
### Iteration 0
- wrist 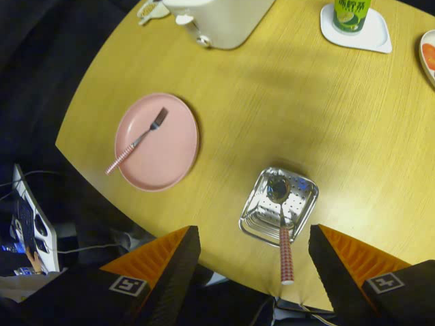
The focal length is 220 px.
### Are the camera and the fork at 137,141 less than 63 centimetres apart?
yep

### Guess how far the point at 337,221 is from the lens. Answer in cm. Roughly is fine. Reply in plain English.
Maybe 30 centimetres.

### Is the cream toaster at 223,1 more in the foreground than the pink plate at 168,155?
yep

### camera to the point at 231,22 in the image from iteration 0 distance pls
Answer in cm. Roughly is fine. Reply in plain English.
31 centimetres.


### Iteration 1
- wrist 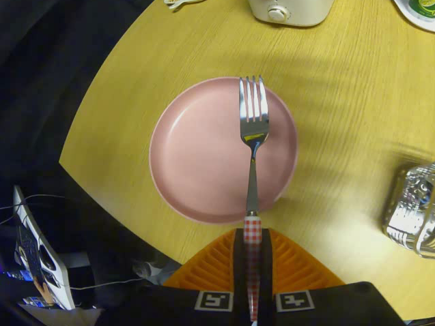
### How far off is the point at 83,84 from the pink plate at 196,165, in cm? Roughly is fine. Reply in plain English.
Around 84 centimetres, point to point.

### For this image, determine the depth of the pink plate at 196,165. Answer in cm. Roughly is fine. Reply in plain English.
The pink plate at 196,165 sits about 30 centimetres away.

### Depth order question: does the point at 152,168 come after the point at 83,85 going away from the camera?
nope

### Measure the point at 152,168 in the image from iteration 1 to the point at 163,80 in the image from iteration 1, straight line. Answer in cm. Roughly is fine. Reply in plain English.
roughly 19 centimetres


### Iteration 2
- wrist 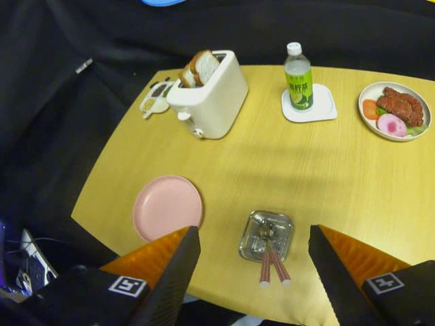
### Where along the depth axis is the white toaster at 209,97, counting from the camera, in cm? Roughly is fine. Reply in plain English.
48 centimetres or so.

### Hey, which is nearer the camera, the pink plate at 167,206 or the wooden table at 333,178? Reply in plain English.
The wooden table, it seems.


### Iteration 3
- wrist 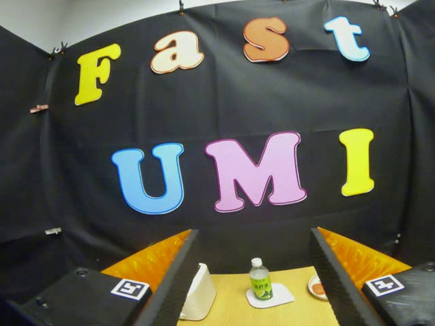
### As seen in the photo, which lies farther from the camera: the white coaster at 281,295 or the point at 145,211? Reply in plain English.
The point at 145,211 is the more distant one.

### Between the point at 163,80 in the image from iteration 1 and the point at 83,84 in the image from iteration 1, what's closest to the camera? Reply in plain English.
I'd say the point at 163,80 in the image from iteration 1.

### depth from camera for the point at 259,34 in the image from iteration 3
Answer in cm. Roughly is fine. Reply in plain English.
About 82 centimetres.

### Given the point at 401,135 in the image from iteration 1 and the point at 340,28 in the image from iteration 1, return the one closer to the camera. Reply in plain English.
The point at 401,135 in the image from iteration 1 sits closer.

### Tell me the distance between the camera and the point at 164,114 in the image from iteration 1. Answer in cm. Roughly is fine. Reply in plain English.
31 centimetres or so.

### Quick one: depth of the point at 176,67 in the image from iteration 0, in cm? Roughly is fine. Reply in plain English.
About 44 centimetres from the camera.

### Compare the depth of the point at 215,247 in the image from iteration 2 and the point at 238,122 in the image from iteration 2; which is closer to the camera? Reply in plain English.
The point at 215,247 in the image from iteration 2 is nearer.

